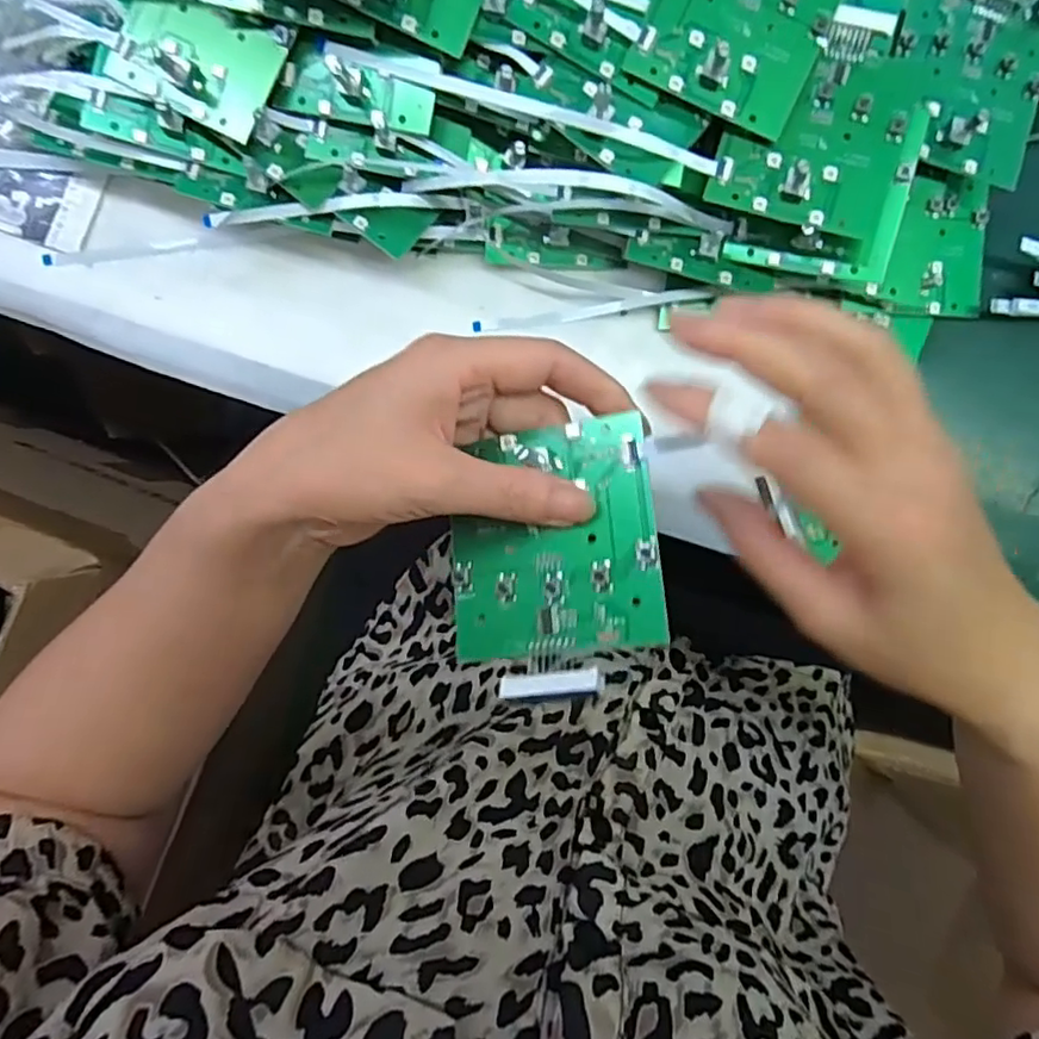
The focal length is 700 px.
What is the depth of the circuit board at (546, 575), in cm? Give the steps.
Opposite edges: (568, 421), (566, 697)
Real span ≈ 9.5 cm
Apparent span = √((568 - 566)² + (697 - 421)²) = 276 px
Depth = focal length × real span / apparent span = 700 × 9.5 / 276 = 24.1 cm
